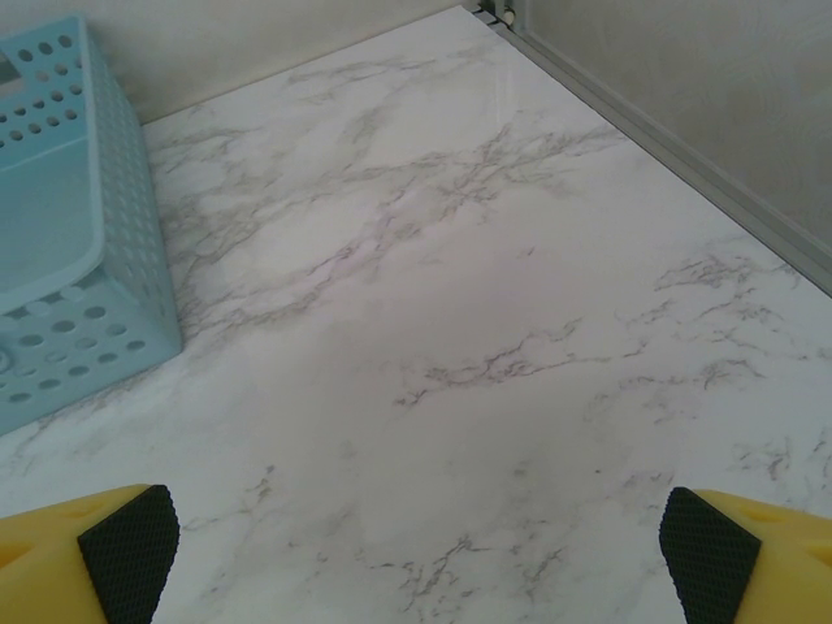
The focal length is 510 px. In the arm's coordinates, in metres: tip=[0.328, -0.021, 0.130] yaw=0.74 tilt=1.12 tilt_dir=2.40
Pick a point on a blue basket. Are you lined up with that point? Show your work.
Blue basket: pixel (87, 311)
Going straight down, the gripper lands at: (475, 610)
Offset right in the image ≈ -0.159 m
Offset up in the image ≈ 0.110 m
Image right, in the arm's axes = (cos(yaw), sin(yaw)) = (cos(0.74), sin(0.74)) = (0.738, 0.674)
Image up, in the arm's axes = (-sin(yaw), cos(yaw)) = (-0.674, 0.738)
Move = offset right * image right + offset up * image up = -0.159 * (0.738, 0.674) + 0.110 * (-0.674, 0.738) = (-0.191, -0.026) m
Target = tip + move = (0.328, -0.021) + (-0.191, -0.026) = (0.137, -0.047) m
Length of the move = sqrt((-0.191)^2 + (-0.026)^2) = 0.193 m
Lined up (within 0.02 m)? 0.193 >= 0.02, so no
